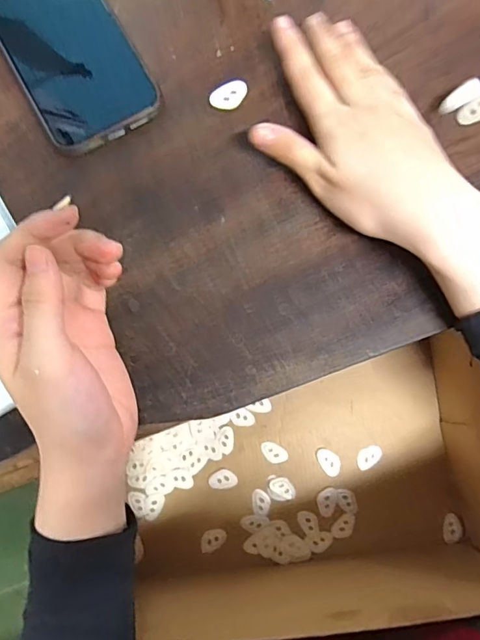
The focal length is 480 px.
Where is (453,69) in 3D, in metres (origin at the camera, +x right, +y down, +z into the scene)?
(0.149, -0.175, 0.338)

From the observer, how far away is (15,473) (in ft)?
0.962

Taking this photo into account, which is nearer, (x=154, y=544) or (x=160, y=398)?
(x=160, y=398)

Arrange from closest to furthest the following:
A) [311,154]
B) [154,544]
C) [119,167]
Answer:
[311,154] < [119,167] < [154,544]

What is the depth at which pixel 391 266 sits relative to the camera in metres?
0.309

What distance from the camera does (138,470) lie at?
1.507 ft

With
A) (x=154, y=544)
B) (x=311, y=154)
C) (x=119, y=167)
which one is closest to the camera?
(x=311, y=154)

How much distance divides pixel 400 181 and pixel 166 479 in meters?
0.338

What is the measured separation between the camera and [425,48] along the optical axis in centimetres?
34.0

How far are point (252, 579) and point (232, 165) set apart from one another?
1.142 ft

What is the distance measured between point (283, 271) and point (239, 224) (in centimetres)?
4.2

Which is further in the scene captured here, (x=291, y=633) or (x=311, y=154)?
(x=291, y=633)

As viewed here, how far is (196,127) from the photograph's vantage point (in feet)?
1.073

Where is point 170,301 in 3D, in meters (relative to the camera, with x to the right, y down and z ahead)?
(-0.044, -0.012, 0.304)

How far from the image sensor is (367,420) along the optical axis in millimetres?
467

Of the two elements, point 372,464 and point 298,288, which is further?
point 372,464

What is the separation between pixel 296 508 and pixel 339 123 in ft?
1.106

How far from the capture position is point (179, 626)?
13.78 inches

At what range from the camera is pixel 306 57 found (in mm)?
309

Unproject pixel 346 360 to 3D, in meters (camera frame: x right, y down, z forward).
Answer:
(0.066, 0.025, 0.298)

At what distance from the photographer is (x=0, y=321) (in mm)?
231

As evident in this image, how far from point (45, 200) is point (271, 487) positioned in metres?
0.316

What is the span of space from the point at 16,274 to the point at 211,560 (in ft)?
1.101
